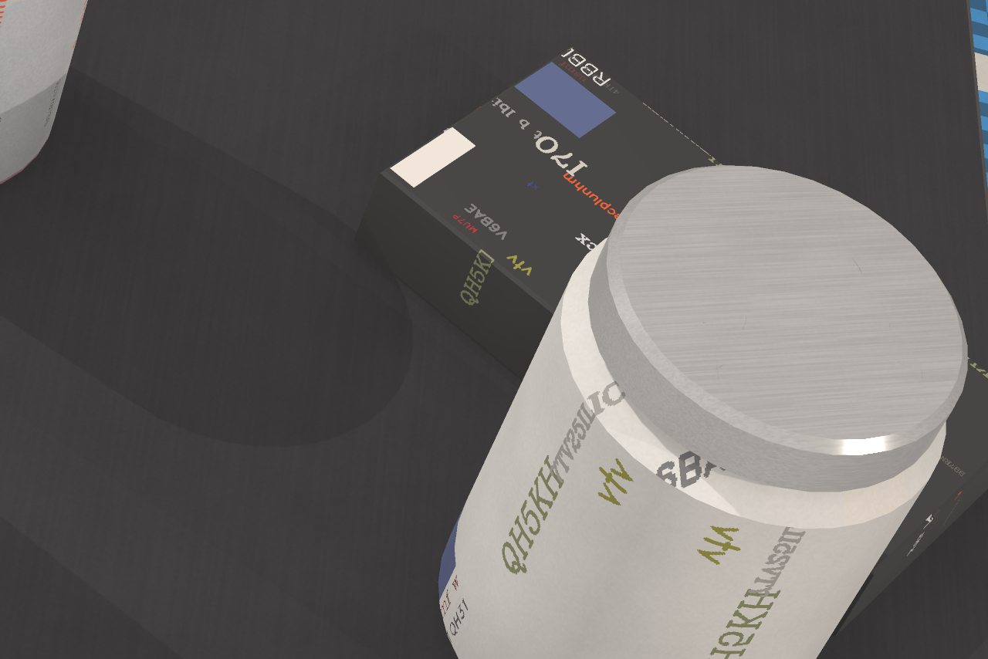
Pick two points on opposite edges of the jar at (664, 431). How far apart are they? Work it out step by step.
Real size: about 7.8 cm
Edges: (528, 368), (891, 538)
Size in the image = sqrt((891 - 528)^2 + (538 - 368)^2) = 401 px
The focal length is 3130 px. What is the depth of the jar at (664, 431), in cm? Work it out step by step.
Distance from the camera = focal length * real size / size in the image = 3130 * 7.8 / 401 = 60.9 cm
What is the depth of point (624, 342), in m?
0.579
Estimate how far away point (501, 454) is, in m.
0.626
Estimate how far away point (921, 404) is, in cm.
58.5
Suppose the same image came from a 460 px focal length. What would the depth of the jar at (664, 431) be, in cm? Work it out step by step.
Distance from the camera = focal length * real size / size in the image = 460 * 7.8 / 401 = 8.9 cm
